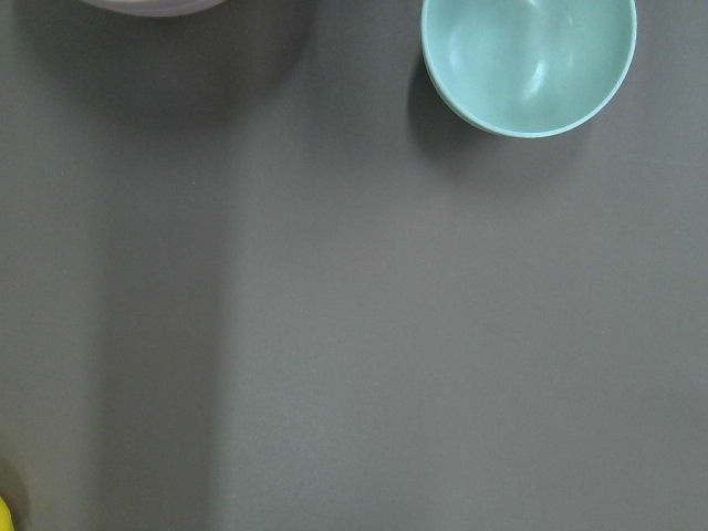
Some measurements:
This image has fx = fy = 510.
range the surface at (440,417) to the mint bowl located at (529,63) (cm)	26.5
the surface at (412,159) depth value (cm)	37.0
est. distance the surface at (433,426) to the surface at (435,506) (cm)	6.2
distance between the surface at (166,48) and the surface at (412,159) (cm)	18.8
d(the surface at (617,448), the surface at (267,43)) (cm)	39.9
the mint bowl located at (529,63) observed depth (cm)	36.3
viewer distance to the surface at (433,426) (cm)	38.3
